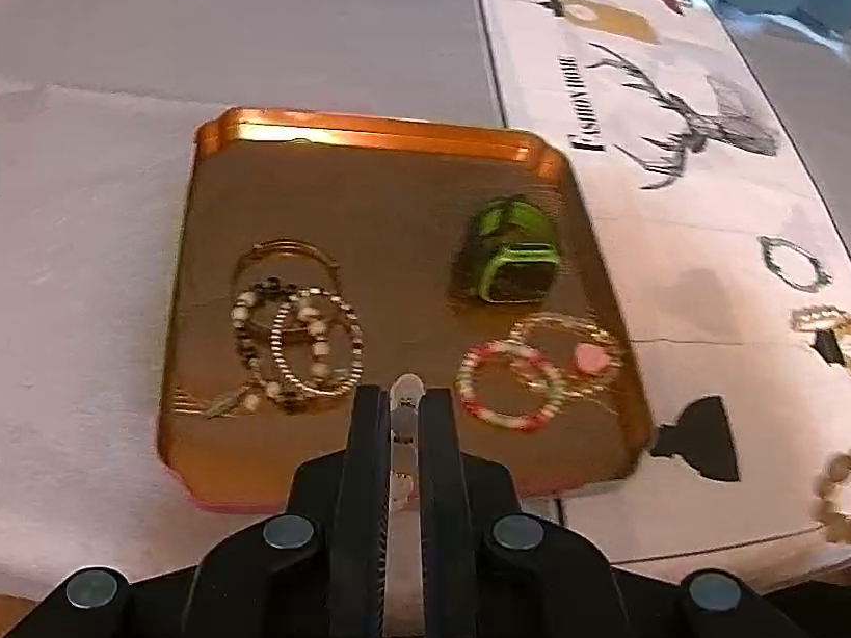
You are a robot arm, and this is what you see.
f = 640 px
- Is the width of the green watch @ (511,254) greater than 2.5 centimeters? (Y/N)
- Y
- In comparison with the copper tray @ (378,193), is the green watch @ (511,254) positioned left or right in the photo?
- Right
